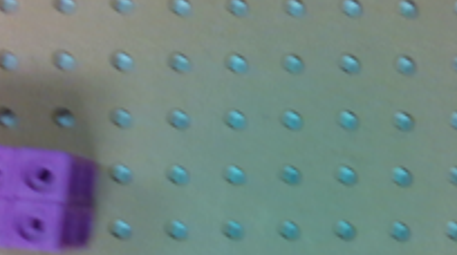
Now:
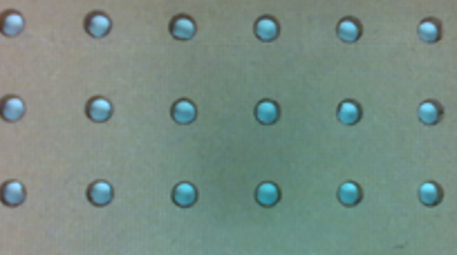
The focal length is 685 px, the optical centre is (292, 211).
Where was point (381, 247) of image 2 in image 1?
out of view
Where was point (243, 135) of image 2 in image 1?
out of view
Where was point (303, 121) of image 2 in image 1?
out of view
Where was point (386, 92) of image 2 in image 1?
out of view
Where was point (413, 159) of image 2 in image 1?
out of view
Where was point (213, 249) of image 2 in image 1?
out of view
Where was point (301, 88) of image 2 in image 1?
out of view
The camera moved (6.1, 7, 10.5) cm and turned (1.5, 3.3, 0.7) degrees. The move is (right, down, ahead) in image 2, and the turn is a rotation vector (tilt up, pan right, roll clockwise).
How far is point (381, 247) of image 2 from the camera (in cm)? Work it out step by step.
In image 1: out of view, so can't triangulate
Depth by eye ~ 21.0 cm
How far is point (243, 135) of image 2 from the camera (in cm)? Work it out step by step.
In image 1: out of view, so can't triangulate
Depth by eye ~ 20.7 cm
